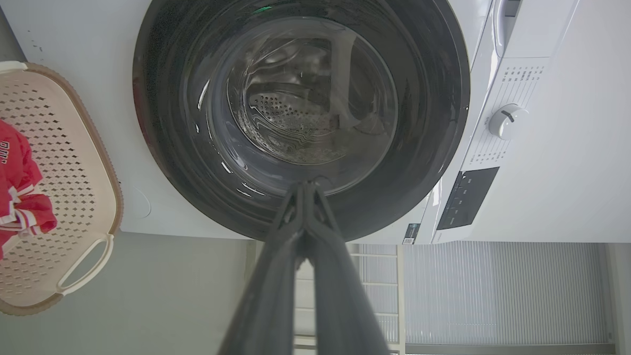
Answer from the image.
1. depth from camera for the spot at (213, 206)
A) 31.3 cm
B) 48.0 cm
B
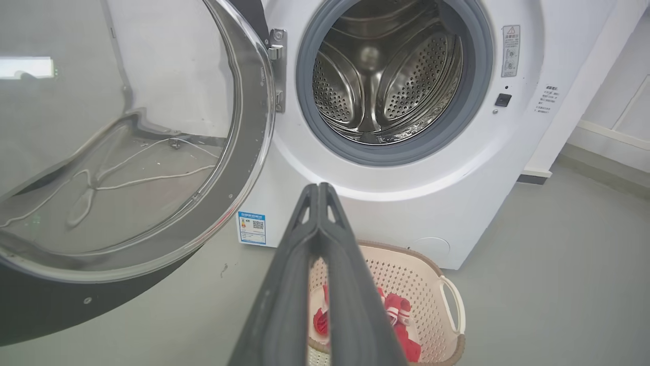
2. depth from camera for the spot at (368, 21)
A) 32.7 cm
B) 143.8 cm
C) 68.6 cm
C
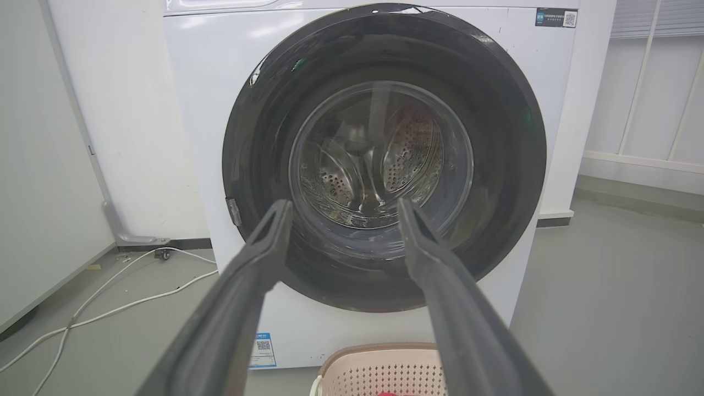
3. depth from camera for the spot at (288, 44)
A) 4.1 cm
B) 17.1 cm
C) 34.9 cm
D) 8.4 cm
C
